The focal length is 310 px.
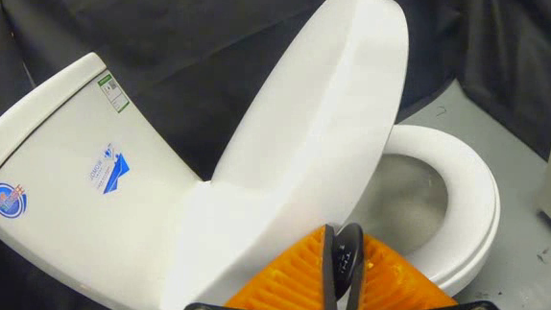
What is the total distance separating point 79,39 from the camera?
869 mm

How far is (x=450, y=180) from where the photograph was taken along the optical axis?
0.299 meters

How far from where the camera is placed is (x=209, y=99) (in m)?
1.002

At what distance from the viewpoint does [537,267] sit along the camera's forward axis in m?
0.412

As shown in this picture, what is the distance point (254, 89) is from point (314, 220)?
89.1 centimetres

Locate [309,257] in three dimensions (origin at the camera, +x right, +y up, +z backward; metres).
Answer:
(0.011, -0.047, -0.118)

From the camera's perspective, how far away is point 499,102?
32.32 inches

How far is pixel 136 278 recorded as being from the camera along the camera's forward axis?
31.7cm

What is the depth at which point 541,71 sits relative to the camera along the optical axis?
70.4cm

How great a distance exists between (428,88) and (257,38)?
645 mm

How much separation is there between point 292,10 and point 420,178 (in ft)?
2.467

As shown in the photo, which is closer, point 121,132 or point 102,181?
point 102,181

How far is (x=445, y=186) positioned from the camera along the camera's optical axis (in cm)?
30.3

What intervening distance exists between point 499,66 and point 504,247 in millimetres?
716

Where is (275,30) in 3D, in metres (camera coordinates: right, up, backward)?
(-0.014, 0.432, -0.893)

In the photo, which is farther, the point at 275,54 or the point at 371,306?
the point at 275,54

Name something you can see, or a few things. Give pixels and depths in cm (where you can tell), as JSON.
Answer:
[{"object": "seat", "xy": [467, 199], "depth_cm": 27.2}, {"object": "toilet lid", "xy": [313, 117]}, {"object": "tank", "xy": [68, 165]}]

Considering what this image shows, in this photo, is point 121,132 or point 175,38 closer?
point 121,132
